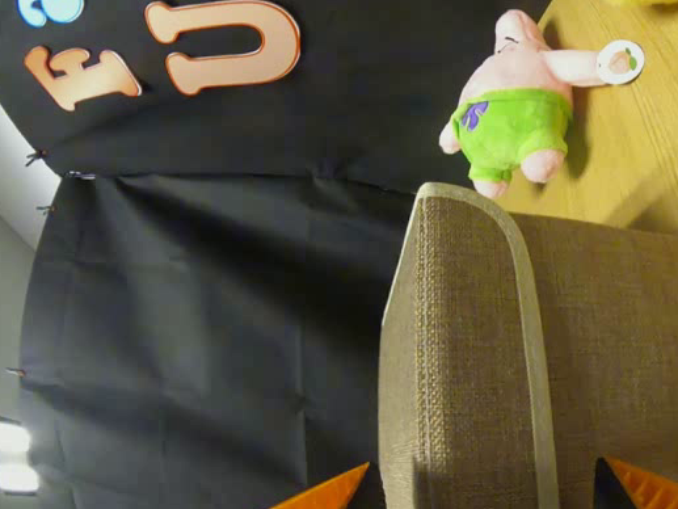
nearer the camera, the round tag at (620, 62) or the pink starfish plush toy at (516, 102) - the round tag
nearer the camera, the point at (179, 142) or the point at (585, 95) - the point at (585, 95)
nearer the camera, the point at (535, 112) or the point at (481, 474) - the point at (481, 474)
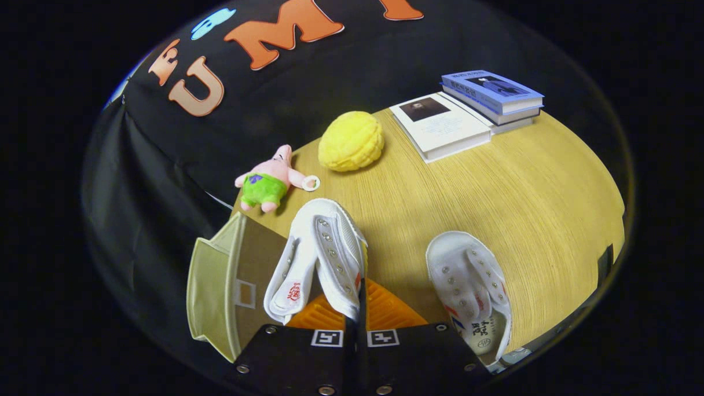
nearer the camera, the point at (283, 76) or the white book at (441, 126) - the white book at (441, 126)
nearer the camera, the beige fabric storage box at (218, 292) or the point at (447, 257) - the point at (447, 257)
nearer the camera, the yellow ridged round cushion at (351, 140) or the point at (377, 276) - the point at (377, 276)
